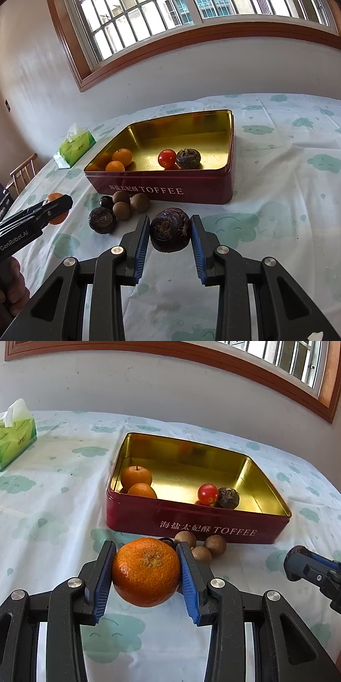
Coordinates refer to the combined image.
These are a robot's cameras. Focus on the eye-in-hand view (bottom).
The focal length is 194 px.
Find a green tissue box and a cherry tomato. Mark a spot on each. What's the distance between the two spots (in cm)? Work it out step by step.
Green tissue box: at (1, 440), depth ≈ 25.0 cm
Cherry tomato: at (208, 494), depth ≈ 25.5 cm
Gap in the image plane ≈ 34.3 cm
Depth gap = 25.5 − 25.0 = 0.5 cm
Distance = √(gap in the image plane² + depth gap²) = √(34.3² + 0.5²) = 34.3 cm
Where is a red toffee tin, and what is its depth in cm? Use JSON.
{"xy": [195, 524], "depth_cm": 20.1}
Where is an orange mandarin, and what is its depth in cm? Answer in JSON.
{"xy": [145, 571], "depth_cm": 9.3}
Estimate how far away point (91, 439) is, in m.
0.393
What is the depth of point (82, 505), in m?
0.232
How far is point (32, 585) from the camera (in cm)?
13.9
